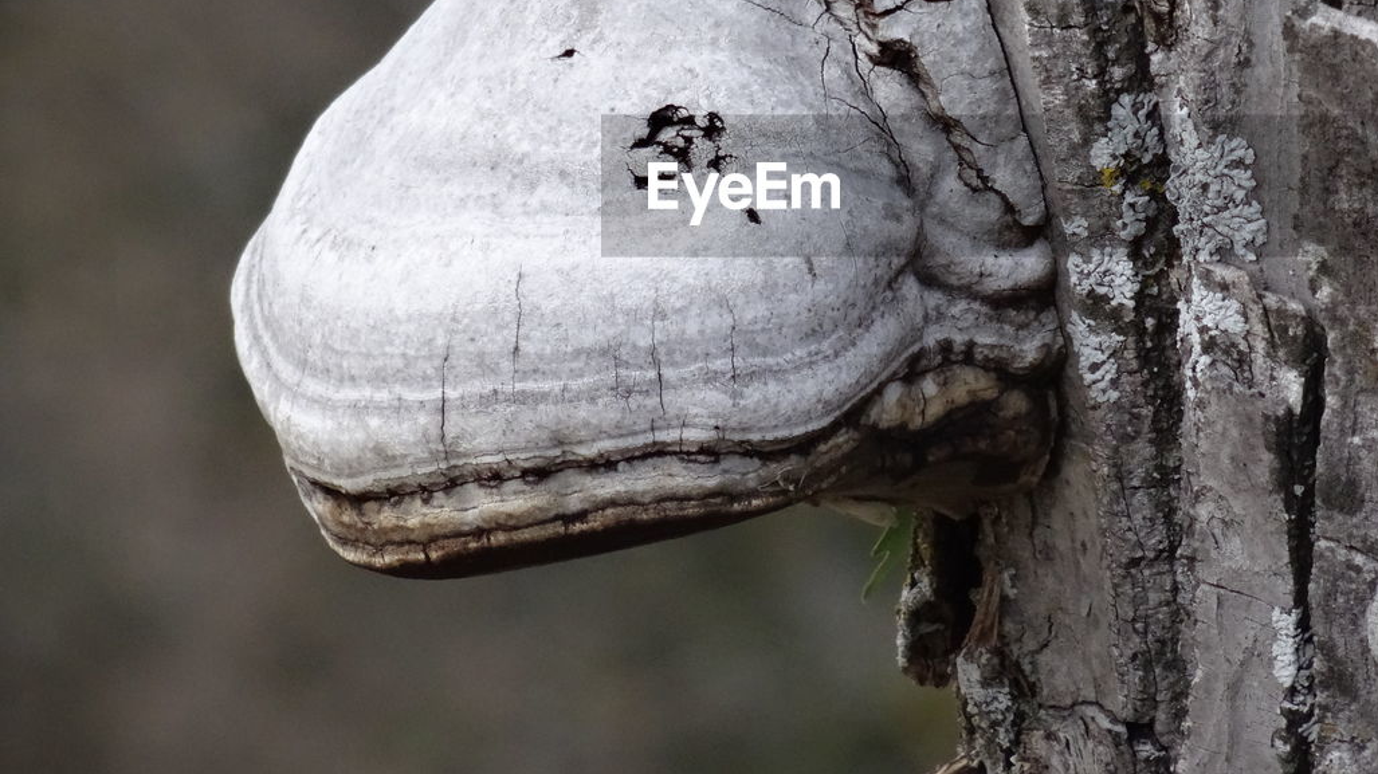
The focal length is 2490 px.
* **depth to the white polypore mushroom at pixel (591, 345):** 47 centimetres
